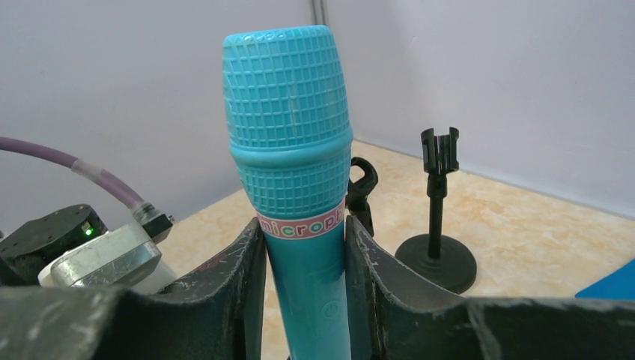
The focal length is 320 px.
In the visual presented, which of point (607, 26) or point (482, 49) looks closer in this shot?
point (607, 26)

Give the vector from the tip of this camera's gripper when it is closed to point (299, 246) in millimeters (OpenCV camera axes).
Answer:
(-2, 2, -37)

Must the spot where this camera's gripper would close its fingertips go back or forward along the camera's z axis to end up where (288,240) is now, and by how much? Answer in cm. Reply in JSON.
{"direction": "back", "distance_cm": 3.7}

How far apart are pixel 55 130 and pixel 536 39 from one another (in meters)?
0.808

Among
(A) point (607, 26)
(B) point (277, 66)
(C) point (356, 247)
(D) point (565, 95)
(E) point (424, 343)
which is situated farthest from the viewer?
(D) point (565, 95)

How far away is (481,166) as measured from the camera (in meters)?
0.664

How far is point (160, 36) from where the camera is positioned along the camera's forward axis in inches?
23.78

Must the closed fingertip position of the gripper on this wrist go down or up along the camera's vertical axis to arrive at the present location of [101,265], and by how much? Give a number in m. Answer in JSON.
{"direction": "down", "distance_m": 0.021}

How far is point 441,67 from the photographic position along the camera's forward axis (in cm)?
64.7

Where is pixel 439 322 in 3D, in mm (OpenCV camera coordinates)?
(17, 19, 44)

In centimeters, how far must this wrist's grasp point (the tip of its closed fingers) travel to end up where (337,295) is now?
3.3

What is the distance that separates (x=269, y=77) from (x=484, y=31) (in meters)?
0.608

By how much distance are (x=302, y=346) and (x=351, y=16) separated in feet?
2.515

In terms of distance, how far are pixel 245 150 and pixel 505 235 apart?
511mm

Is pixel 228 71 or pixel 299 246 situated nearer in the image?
pixel 228 71

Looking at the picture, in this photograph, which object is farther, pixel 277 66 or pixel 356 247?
pixel 356 247

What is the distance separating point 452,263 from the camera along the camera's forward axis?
1.456ft

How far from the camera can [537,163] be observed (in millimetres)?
585

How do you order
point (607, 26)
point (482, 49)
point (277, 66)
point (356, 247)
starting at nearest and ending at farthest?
1. point (277, 66)
2. point (356, 247)
3. point (607, 26)
4. point (482, 49)

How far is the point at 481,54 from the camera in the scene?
1.903ft

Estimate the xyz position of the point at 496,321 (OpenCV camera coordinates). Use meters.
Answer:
(0.018, 0.014, 0.033)

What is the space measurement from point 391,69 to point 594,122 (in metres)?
0.391

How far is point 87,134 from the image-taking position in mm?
577

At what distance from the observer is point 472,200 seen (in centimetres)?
58.1

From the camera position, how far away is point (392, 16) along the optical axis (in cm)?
67.6

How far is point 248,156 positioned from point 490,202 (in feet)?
1.892

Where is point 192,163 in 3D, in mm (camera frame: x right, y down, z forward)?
(-281, -41, 725)
